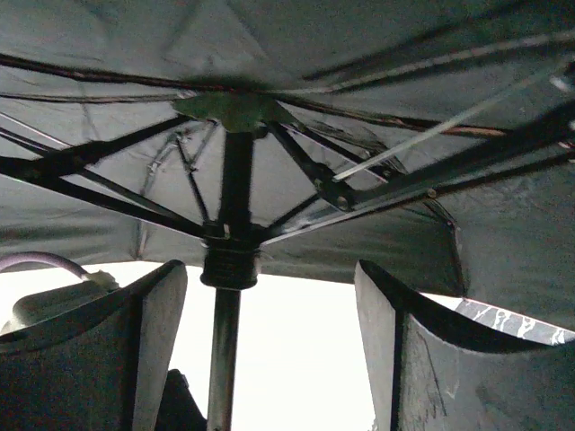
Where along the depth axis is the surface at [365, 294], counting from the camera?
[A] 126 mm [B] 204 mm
A
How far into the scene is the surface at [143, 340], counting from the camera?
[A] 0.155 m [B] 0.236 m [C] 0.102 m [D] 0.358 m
C
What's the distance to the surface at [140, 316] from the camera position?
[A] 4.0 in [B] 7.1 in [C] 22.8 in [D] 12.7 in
A
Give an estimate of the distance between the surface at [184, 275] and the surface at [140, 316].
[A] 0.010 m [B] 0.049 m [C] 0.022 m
B
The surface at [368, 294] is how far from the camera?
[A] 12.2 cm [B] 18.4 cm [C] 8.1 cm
A
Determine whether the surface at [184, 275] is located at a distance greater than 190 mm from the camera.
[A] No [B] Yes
A
